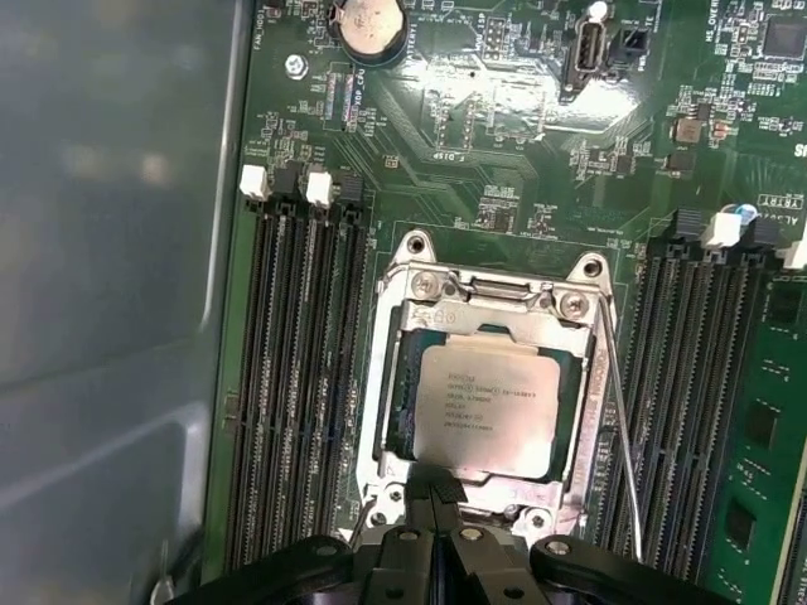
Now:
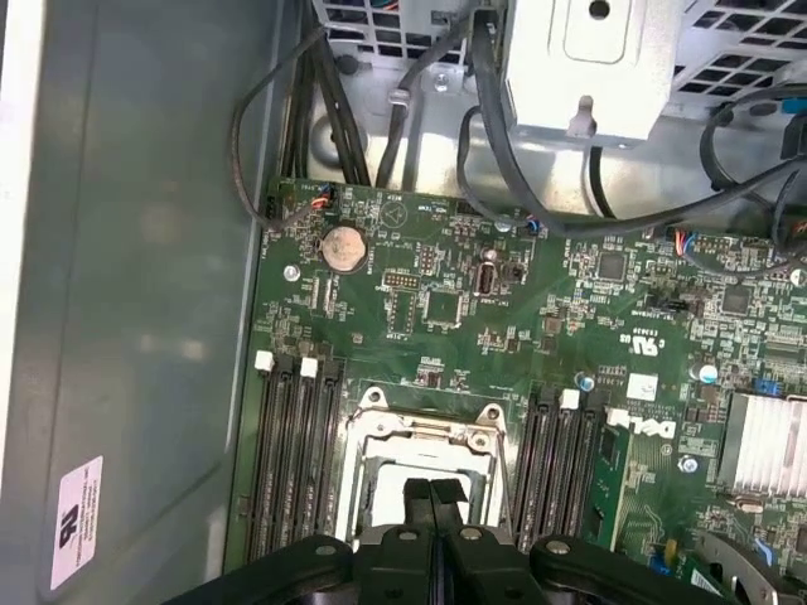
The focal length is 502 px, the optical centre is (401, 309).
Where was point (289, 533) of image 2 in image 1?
[294, 443]
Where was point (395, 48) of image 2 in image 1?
out of view
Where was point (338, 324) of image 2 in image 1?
[363, 141]
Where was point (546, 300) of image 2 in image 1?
[677, 94]
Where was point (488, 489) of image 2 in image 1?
[585, 379]
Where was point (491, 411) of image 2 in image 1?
[589, 266]
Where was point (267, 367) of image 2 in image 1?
[258, 191]
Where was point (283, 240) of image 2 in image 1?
[284, 20]
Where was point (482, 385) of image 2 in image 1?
[576, 226]
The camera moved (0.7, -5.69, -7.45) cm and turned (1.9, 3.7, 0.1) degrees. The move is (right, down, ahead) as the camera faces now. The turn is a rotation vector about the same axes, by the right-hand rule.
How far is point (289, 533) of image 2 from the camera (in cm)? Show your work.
Match in image 1: (294, 443)
Lens distortion: small
Without the rotation = (294, 443) rotated by (-1.9, -3.7, -0.1) degrees = (259, 464)
Disparity in y = 464 - 533 = -69 px
Pixels from centre = 464 - 309 = 155 px
Depth = (focal length * move down - pixels from centre * move ahead) / disparity = (502 * (-5.69) - 155 * (-7.45)) / (-69) = (-2856.38 - (-1154.75)) / (-69) = -1701.63 / (-69) = 24.7 cm
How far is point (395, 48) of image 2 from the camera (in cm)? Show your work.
Match in image 1: out of view, so can't triangulate
Estimated depth ≈ 22.9 cm
